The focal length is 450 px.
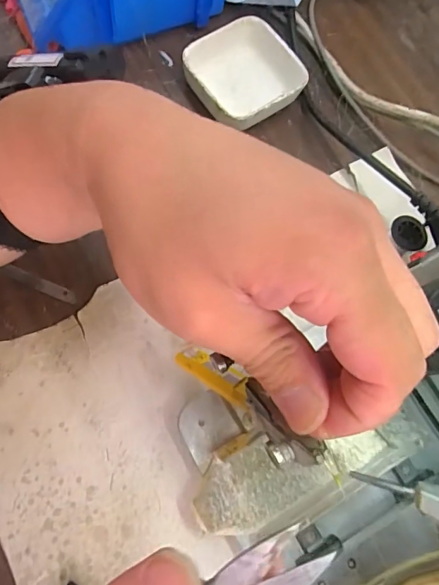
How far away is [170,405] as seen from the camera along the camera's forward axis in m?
0.313

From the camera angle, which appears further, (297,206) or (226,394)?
(226,394)

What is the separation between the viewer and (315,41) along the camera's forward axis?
0.407 metres

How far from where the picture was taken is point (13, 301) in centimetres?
31.5

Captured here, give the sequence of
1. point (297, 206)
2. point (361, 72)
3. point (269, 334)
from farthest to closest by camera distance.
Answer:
point (361, 72)
point (269, 334)
point (297, 206)

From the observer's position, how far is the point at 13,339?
0.308 m

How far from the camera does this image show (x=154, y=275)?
0.148 metres

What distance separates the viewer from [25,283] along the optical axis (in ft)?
1.054

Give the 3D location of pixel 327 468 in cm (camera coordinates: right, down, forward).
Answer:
(6.3, 10.5, 29.4)

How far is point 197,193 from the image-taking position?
5.48 inches

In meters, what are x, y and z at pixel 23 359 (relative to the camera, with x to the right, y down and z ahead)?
(-0.136, 0.045, 0.306)

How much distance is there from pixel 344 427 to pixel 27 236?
0.534 ft

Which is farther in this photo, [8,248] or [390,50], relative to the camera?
[390,50]

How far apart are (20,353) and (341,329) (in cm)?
24.5

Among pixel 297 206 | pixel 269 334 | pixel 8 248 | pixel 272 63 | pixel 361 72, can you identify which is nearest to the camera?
pixel 297 206

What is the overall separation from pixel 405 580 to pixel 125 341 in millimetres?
199

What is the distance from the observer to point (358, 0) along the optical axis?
42.2cm

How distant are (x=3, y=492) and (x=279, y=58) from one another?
380mm

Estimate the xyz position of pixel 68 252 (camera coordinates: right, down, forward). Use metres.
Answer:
(-0.117, -0.032, 0.335)

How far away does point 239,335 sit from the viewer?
0.503 feet

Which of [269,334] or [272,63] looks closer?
[269,334]

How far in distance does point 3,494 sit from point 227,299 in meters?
0.235

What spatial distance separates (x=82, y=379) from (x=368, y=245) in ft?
0.770
